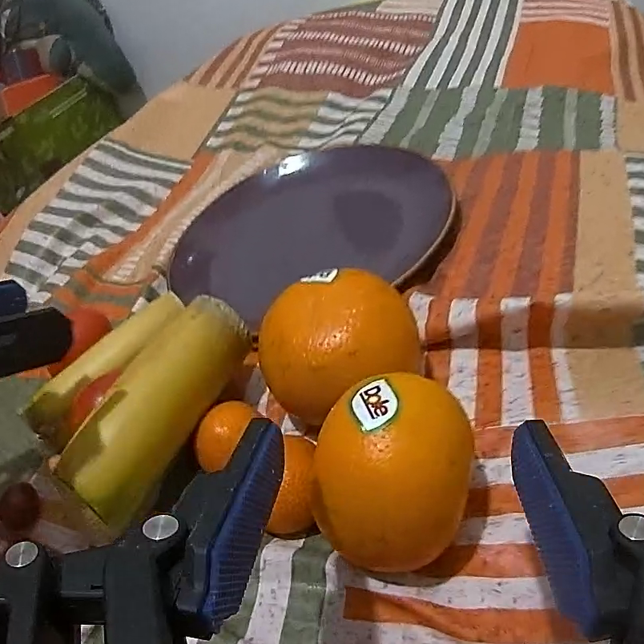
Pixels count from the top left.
Moving the center of a region of interest from the large orange at (397, 440) over to the smaller orange at (219, 432), is the horizontal move to the right or left? left
In photo terms, if a rope tied to the smaller orange at (219, 432) is pulled leftwards, does the smaller orange at (219, 432) move toward the centre or away from the centre? away from the centre
In a left-right flipped copy of this picture, which side would the large orange at (397, 440) be on relative to the pale yellow-green long fruit at (117, 458), left or right? left
To put the patchwork cloth at (566, 303) dead centre, is aiming the camera a bit more to the left the correct fix? no
